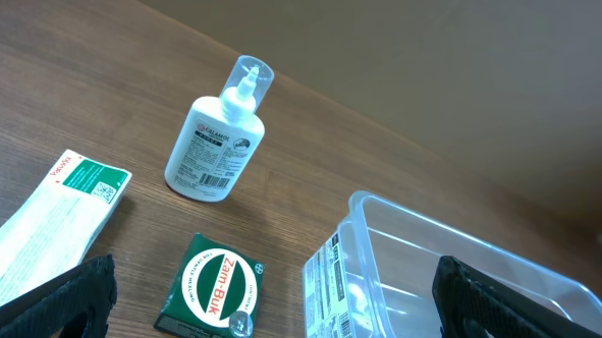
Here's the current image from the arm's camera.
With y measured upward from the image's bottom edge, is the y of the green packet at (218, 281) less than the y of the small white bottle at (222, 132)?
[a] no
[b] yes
b
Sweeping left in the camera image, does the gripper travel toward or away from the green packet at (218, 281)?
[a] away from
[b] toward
b
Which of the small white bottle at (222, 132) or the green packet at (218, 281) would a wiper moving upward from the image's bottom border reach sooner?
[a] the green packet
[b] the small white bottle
a
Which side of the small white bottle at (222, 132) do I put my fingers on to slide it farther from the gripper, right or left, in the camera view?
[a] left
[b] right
b
